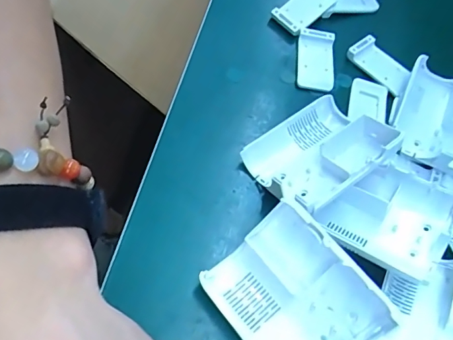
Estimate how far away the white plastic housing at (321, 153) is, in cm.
27.6
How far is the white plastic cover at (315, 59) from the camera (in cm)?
34.1
